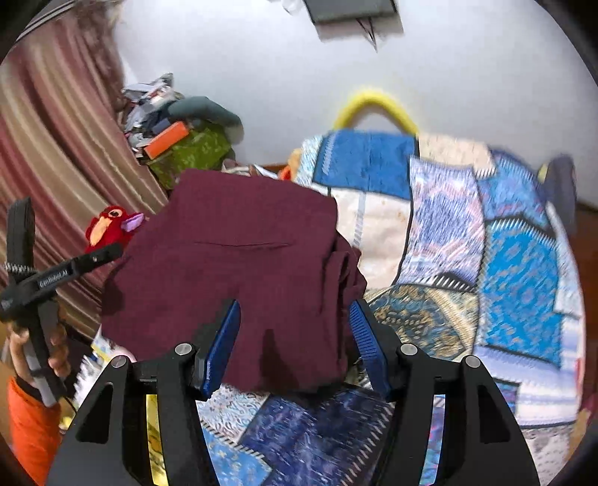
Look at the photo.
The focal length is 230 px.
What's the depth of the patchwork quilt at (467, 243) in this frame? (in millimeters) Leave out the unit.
313
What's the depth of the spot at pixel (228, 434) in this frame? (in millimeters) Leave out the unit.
256
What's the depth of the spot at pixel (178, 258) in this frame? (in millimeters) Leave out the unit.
205
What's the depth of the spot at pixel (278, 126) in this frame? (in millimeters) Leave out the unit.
1277
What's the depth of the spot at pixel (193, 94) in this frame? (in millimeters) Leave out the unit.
1209
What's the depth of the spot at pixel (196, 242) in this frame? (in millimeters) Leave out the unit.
214
